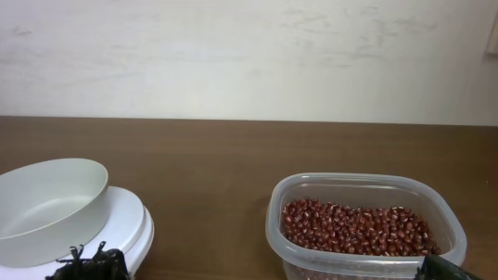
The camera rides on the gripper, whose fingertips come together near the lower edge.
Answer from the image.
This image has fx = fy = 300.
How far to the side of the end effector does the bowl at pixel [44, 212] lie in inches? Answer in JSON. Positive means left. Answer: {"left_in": 9.6}
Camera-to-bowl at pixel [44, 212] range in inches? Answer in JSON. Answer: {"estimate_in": 12.4}
